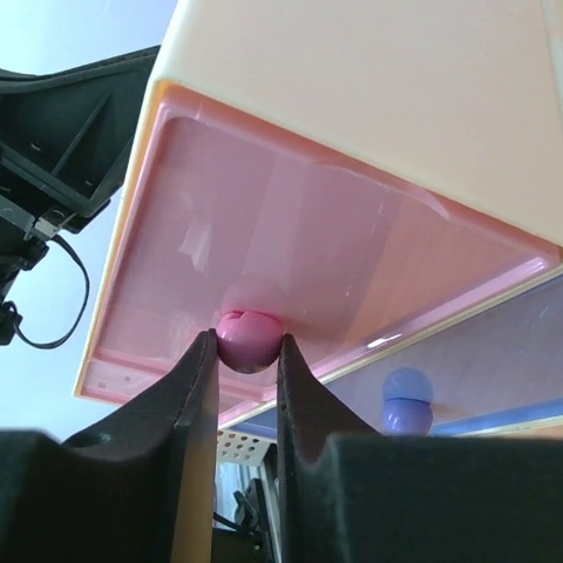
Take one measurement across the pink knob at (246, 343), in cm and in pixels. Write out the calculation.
Real span ≈ 1.7 cm
Edges: (241, 372), (253, 312)
Span in pixels = √((253 − 241)² + (372 − 312)²) = 61 px
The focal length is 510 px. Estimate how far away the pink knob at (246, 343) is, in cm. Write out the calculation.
Distance = focal length × real span / span in pixels = 510 × 1.7 / 61 = 14.2 cm
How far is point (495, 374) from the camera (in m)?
0.151
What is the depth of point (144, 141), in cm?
9.0
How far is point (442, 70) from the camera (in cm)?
10.0
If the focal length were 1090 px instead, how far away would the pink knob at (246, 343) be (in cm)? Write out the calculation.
Distance = focal length × real span / span in pixels = 1090 × 1.7 / 61 = 30.4 cm
